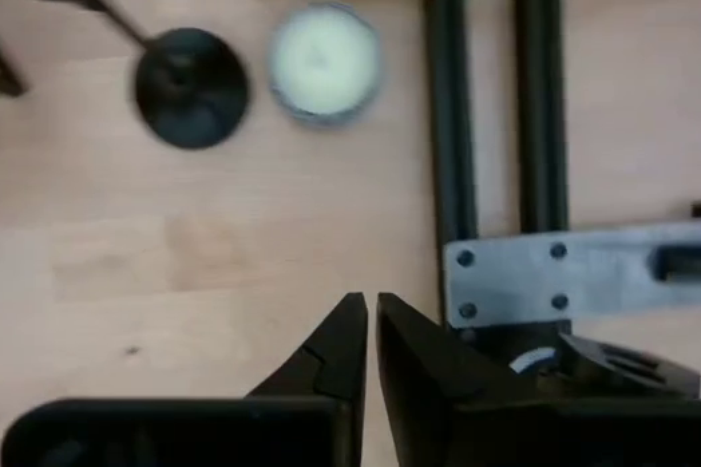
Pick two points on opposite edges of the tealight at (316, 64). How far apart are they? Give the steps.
Actual size ≈ 5.9 cm
Opposite edges: (269, 64), (380, 64)
Apparent size = 380 − 269 = 111 px
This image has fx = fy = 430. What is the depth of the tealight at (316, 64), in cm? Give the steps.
Depth = focal length × actual size ÷ apparent size = 430 × 5.9 ÷ 111 = 22.9 cm
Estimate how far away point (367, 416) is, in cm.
27.5
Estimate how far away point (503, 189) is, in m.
0.264
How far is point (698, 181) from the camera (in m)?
0.268
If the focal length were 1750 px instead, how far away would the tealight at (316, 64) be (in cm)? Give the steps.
Depth = focal length × actual size ÷ apparent size = 1750 × 5.9 ÷ 111 = 93.0 cm
